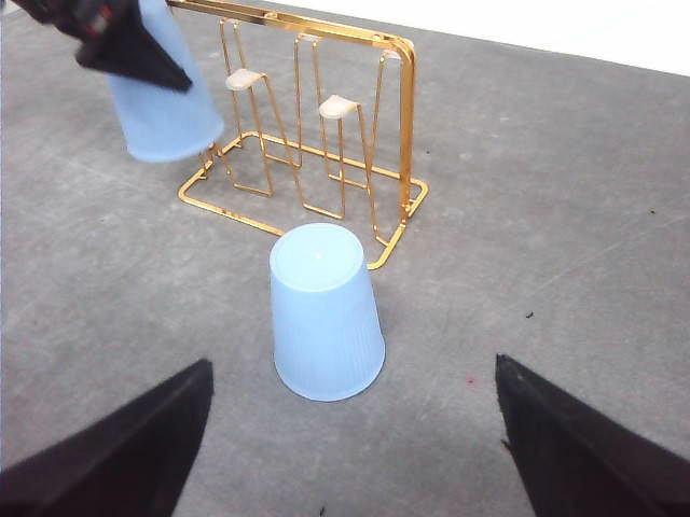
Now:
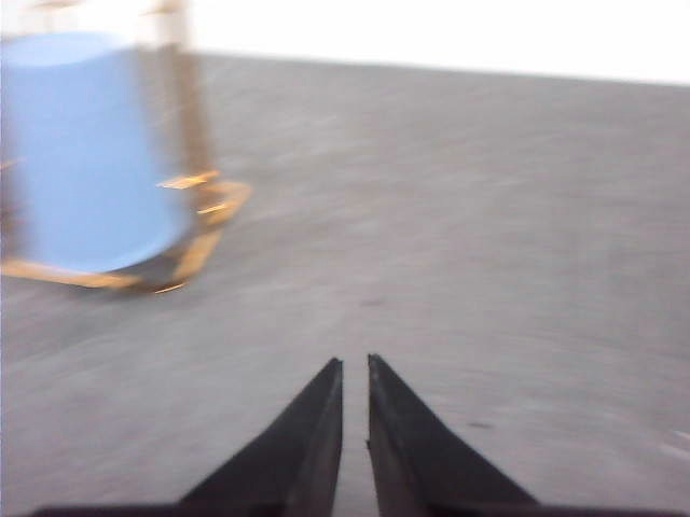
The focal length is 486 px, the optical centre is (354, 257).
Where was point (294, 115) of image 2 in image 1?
[481, 110]
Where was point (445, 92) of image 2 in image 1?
[638, 97]
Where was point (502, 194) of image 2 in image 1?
[669, 230]
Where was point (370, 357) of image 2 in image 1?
[513, 362]
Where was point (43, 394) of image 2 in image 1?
hidden
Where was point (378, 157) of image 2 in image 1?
[554, 169]
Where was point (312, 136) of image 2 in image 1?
[494, 136]
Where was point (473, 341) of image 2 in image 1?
[603, 370]
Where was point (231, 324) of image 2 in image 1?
[410, 309]
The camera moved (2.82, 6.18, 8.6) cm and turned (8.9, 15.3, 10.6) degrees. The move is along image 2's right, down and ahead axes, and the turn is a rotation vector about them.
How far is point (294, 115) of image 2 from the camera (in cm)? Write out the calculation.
Same point in image 1: (481, 110)
Lens distortion: small
Corrected for the turn = (481, 110) rotated by (-8.9, -15.3, -10.6) degrees = (326, 184)
Shift in y = 184 - 115 = 69 px
Pixels from centre = 184 - 257 = -73 px
Depth = (focal length × move down - pixels from centre × move ahead) / shift = (486 × 6.18 - (-73) × 8.6) / 69 = (3003.48 - (-627.8)) / 69 = 3631.28 / 69 = 52.6 cm
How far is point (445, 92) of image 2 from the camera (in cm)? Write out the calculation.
Same point in image 1: (638, 97)
Lens distortion: small
Corrected for the turn = (638, 97) rotated by (-8.9, -15.3, -10.6) degrees = (455, 157)
Shift in y = 157 - 92 = 65 px
Pixels from centre = 157 - 257 = -100 px
Depth = (focal length × move down - pixels from centre × move ahead) / shift = (486 × 6.18 - (-100) × 8.6) / 65 = (3003.48 - (-860)) / 65 = 3863.48 / 65 = 59.4 cm
